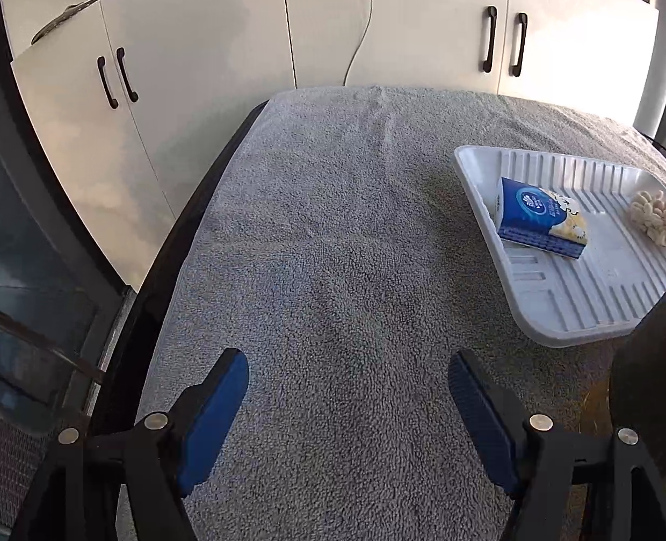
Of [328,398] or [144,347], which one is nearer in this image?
[328,398]

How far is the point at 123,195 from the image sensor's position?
29.74 inches

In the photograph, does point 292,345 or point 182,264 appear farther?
point 182,264

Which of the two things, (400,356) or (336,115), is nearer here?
(400,356)

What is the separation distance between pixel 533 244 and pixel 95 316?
4.243 ft

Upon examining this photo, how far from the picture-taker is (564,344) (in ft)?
0.441

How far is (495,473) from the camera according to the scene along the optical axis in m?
0.065

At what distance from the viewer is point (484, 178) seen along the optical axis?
26.6 centimetres

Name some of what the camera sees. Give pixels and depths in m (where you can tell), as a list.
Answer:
- cream chenille scrunchie [660,219]
- tissue pack [543,223]: 0.197 m
- white tray [572,301]: 0.181 m

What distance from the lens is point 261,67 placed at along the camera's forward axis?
0.513 metres

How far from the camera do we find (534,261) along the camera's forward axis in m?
0.207

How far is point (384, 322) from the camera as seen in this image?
0.629 ft

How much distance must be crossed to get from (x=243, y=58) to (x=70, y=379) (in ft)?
3.595

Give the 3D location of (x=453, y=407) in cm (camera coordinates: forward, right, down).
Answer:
(15.2, 6.2, 7.1)

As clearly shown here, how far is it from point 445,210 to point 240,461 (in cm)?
22.7

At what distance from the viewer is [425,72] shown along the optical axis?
19.58 inches

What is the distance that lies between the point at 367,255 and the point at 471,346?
0.300 feet

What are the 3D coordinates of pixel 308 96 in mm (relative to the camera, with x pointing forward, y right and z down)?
(448, -38, -261)
